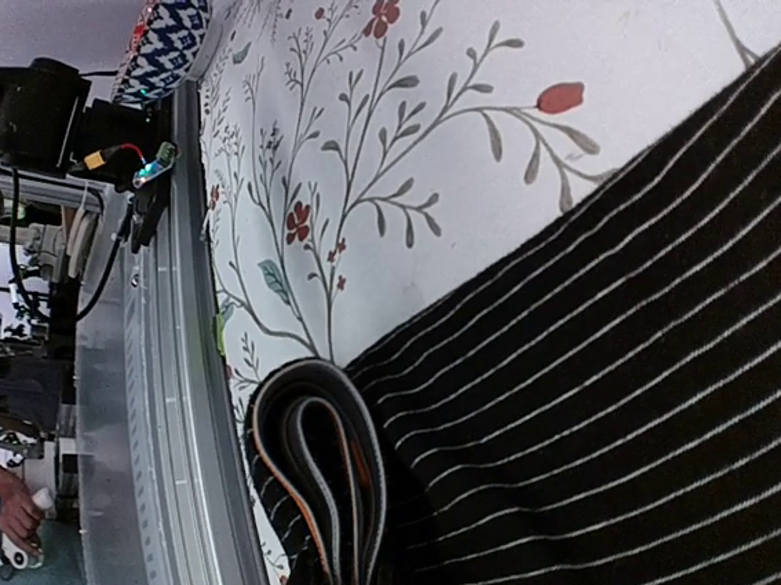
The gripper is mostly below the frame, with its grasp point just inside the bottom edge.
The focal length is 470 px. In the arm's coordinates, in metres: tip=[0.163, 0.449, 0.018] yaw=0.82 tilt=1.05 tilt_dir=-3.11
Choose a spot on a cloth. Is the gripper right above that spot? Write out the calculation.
Cloth: pixel (576, 412)
Where the gripper would land: (395, 557)
Gap right in the picture ~ 0.046 m
Gap up in the picture ~ 0.032 m
Picture right, in the arm's axes = (cos(yaw), sin(yaw)) = (cos(0.82), sin(0.82)) = (0.682, 0.731)
Picture up, in the arm's axes = (-sin(yaw), cos(yaw)) = (-0.731, 0.682)
Move = gap right * picture right + gap up * picture up = 0.046 * (0.682, 0.731) + 0.032 * (-0.731, 0.682) = (0.008, 0.055) m
New position = tip + move = (0.163, 0.449) + (0.008, 0.055) = (0.171, 0.504) m
Distance to move = sqrt(0.008**2 + 0.055**2) = 0.056 m
Lined up (within 0.02 m)? 0.056 >= 0.02, so no
